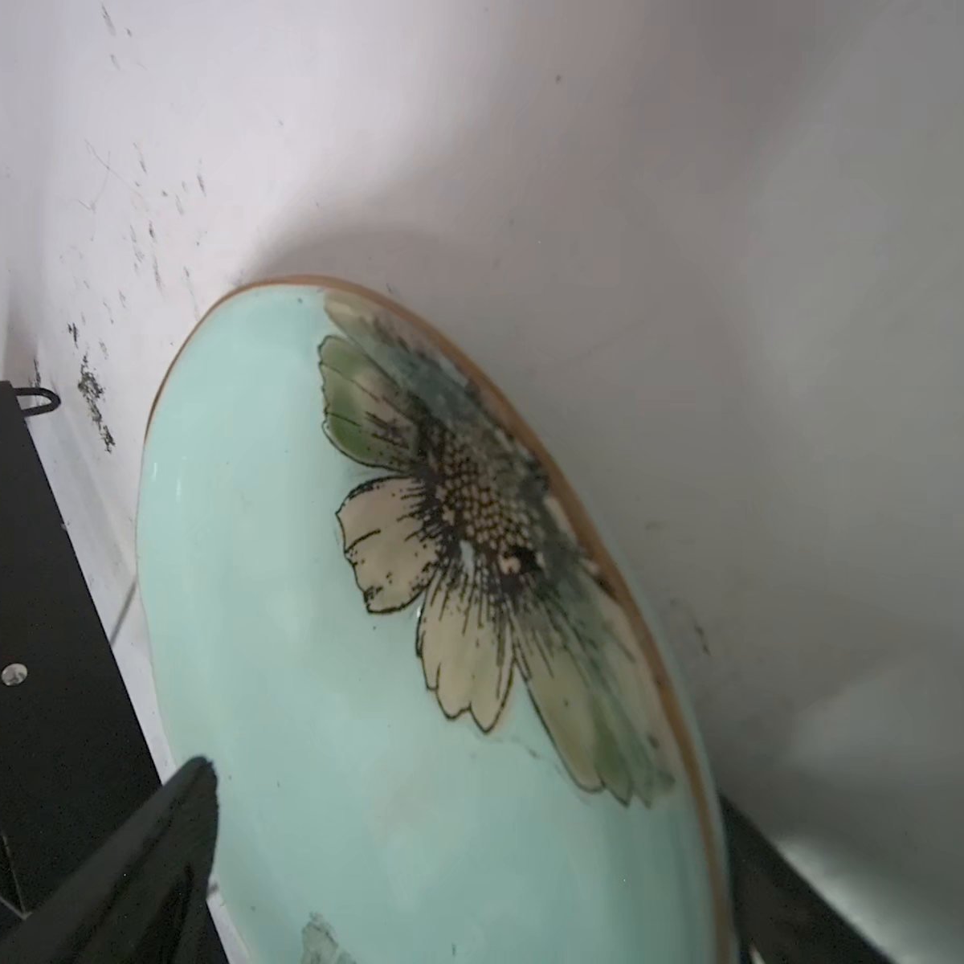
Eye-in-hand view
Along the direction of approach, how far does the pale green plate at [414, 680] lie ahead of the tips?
Still 3 cm.

